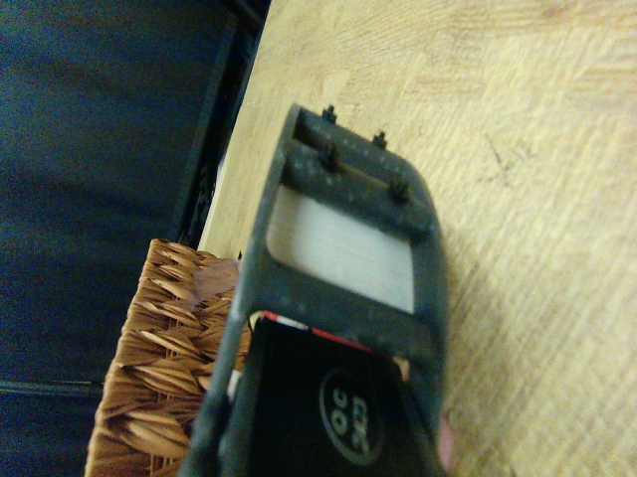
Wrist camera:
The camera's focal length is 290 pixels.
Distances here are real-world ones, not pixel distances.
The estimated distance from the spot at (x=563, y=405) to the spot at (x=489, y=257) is 0.03 m.
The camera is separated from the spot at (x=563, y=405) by 0.06 m.
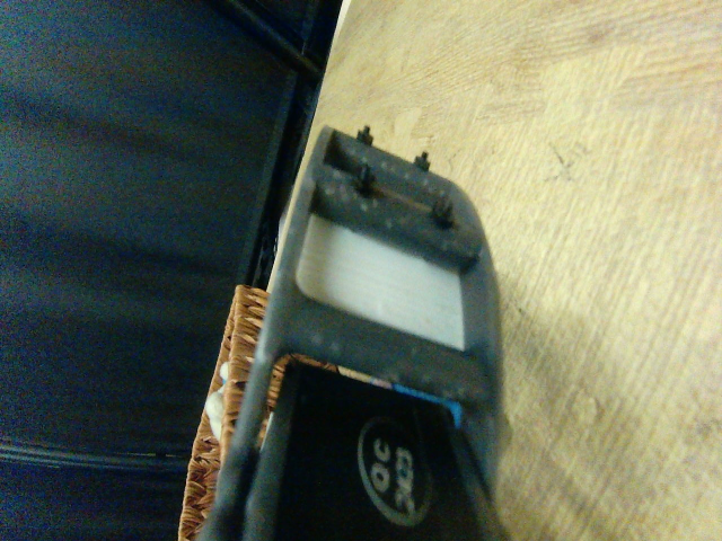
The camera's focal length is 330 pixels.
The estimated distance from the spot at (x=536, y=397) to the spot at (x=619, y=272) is 0.04 m.
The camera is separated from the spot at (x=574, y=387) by 0.09 m.
